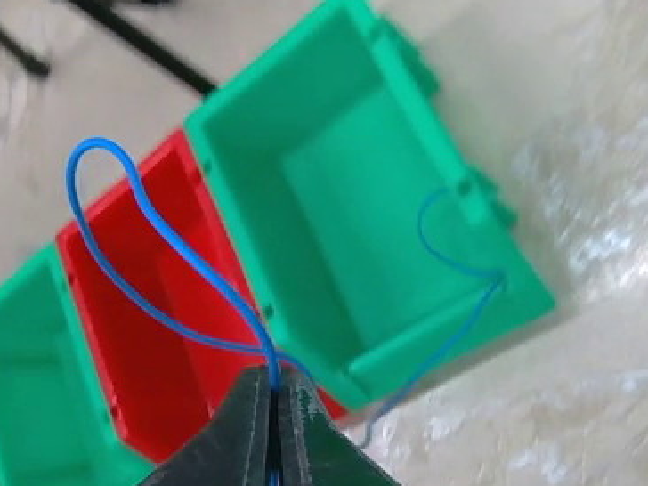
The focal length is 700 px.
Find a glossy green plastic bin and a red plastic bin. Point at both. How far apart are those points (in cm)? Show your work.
Glossy green plastic bin: at (323, 148), depth ≈ 42.6 cm
Red plastic bin: at (164, 381), depth ≈ 44.4 cm
Difference in the image plane ≈ 17.4 cm
Depth difference = 44.4 - 42.6 = 1.8 cm
Distance = √(difference in the image plane² + depth difference²) = √(17.4² + 1.8²) = 17.5 cm
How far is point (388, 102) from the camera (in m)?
0.403
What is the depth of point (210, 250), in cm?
46.7
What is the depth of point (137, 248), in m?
0.472
